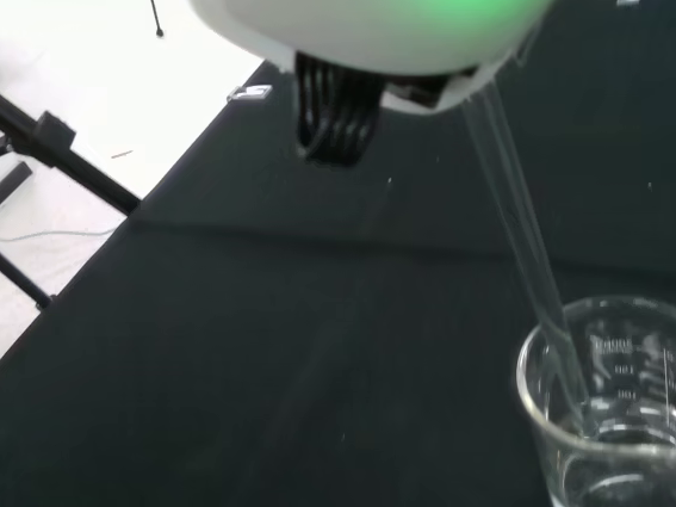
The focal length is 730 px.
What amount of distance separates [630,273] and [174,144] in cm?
205.9

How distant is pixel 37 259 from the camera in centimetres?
204.3

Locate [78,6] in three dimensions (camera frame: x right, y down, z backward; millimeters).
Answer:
(-1255, -1194, -3565)

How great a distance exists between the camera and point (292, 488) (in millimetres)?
378

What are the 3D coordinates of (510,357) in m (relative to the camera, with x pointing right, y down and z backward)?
(0.094, 0.056, -0.395)

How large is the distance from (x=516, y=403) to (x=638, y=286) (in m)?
0.099

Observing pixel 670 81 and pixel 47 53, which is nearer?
pixel 670 81

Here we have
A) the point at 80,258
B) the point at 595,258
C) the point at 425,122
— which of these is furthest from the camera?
the point at 80,258

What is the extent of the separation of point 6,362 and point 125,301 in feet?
0.306

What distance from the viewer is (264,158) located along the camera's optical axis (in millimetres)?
621

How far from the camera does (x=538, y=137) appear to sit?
525 mm

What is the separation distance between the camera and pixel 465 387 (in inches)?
15.34

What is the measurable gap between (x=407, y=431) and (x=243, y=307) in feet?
0.522

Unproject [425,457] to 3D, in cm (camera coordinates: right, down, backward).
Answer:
(4.4, 10.3, -36.6)

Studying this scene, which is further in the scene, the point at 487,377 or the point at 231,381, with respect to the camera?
the point at 231,381

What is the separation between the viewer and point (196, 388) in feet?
1.477

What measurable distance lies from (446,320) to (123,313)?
0.787 feet

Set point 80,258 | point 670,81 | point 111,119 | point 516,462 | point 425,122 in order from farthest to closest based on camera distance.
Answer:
point 111,119 → point 80,258 → point 425,122 → point 670,81 → point 516,462

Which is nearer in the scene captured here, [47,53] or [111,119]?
[111,119]

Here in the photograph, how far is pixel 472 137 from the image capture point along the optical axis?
0.540m

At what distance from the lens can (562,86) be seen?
562mm

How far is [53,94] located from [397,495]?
2.892 metres

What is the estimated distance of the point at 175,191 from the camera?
0.625 metres
